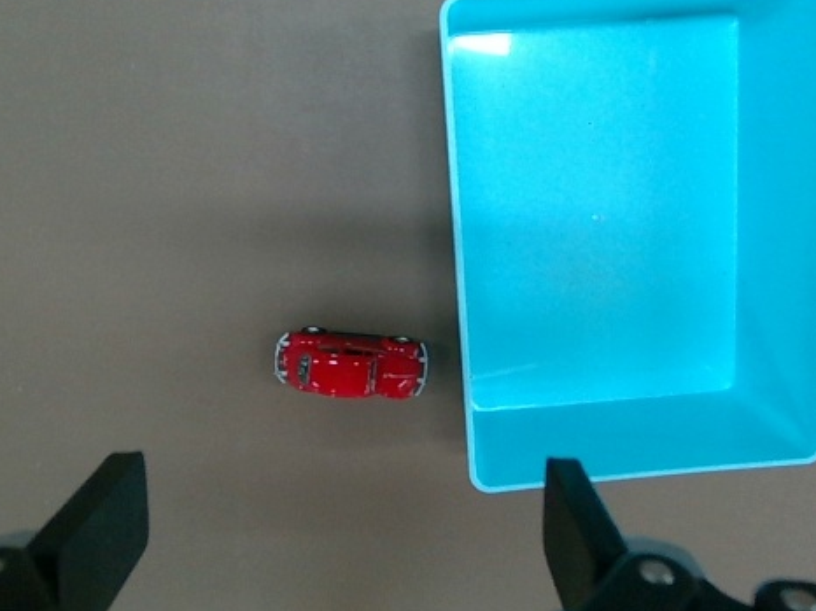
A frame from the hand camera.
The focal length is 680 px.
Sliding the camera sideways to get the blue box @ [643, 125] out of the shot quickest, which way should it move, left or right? Left
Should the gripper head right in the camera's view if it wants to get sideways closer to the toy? No
